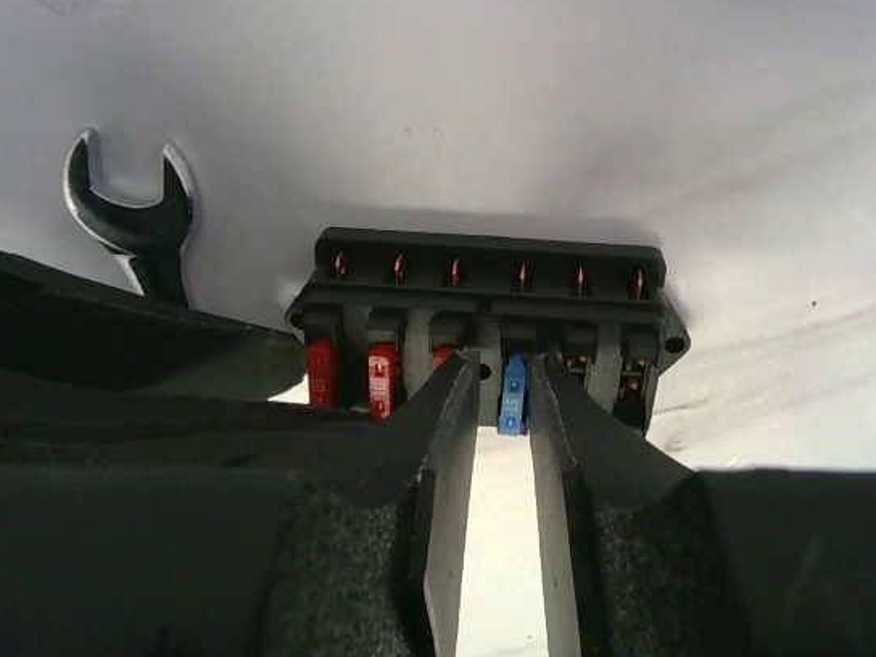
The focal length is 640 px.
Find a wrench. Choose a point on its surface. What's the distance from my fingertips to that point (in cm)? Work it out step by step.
Where the fingertips would meet: at (491, 367), depth ≈ 14.9 cm
Wrench: at (144, 237), depth ≈ 17.1 cm
Forward = object depth - fingertip depth = 17.1 - 14.9 = 2.2 cm
Right of the fingertips ≈ -9.6 cm
Down from the fingertips ≈ -3.3 cm
Straight-line distance = sqrt(forward^2 + right^2 + down^2) = sqrt(2.2^2 + (-9.6)^2 + (-3.3)^2) = 10.4 cm
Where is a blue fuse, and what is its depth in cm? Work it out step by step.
Position in the image: (516, 376)
Edges: (510, 435), (514, 353)
Size in pixels = sqrt((514 - 510)^2 + (435 - 353)^2) = 82 px
Actual size ≈ 2.2 cm
Depth = focal length * actual size / size in pixels = 640 * 2.2 / 82 = 17.2 cm
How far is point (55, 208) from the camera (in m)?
0.175
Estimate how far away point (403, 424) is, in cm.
9.6
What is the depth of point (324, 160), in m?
0.167
